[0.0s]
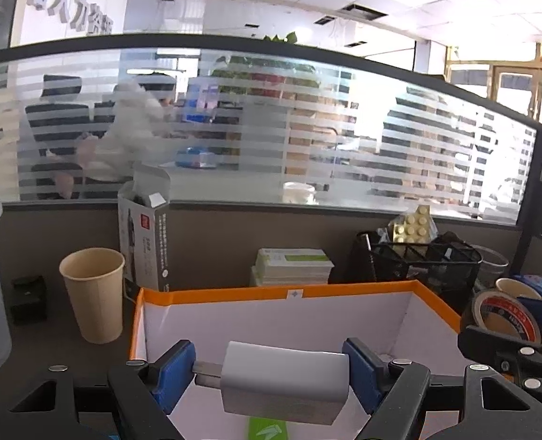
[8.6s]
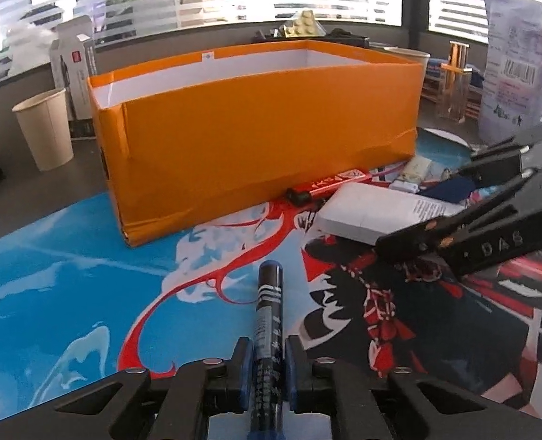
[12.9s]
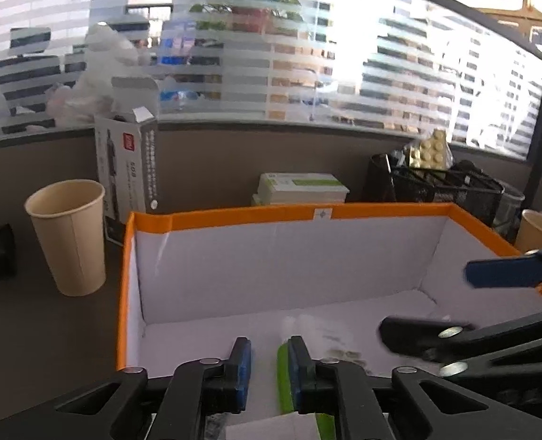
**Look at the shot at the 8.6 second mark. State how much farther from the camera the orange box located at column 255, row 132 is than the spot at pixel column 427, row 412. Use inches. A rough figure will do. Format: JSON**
{"value_in": 7}

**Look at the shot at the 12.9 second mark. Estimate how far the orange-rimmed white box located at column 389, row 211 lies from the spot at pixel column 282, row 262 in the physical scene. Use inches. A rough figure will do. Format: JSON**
{"value_in": 4}

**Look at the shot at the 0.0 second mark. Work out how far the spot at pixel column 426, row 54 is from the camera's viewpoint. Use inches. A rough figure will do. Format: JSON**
{"value_in": 187}

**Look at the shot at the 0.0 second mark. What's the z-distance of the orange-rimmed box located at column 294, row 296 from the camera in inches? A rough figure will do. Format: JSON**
{"value_in": 13}

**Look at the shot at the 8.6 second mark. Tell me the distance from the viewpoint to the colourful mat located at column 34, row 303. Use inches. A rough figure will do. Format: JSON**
{"value_in": 8}

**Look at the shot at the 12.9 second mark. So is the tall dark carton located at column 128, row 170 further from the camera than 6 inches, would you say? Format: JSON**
{"value": true}

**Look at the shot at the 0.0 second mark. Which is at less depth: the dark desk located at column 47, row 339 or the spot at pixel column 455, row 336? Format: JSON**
{"value": "spot at pixel column 455, row 336"}

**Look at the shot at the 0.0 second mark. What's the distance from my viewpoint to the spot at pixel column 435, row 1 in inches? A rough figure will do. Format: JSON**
{"value_in": 125}

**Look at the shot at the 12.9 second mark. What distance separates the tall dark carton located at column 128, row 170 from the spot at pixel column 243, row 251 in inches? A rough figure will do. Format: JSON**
{"value_in": 6}

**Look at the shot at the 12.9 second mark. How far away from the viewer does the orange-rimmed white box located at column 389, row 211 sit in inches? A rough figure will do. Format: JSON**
{"value_in": 11}

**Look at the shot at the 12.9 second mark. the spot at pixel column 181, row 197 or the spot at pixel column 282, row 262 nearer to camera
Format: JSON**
{"value": "spot at pixel column 282, row 262"}

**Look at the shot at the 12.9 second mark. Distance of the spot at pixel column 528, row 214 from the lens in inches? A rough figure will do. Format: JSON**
{"value_in": 15}

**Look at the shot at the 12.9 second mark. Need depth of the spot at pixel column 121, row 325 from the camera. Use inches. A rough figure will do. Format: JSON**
{"value_in": 5}

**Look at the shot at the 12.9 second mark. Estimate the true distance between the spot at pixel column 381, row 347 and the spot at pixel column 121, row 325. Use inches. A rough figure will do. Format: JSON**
{"value_in": 8}

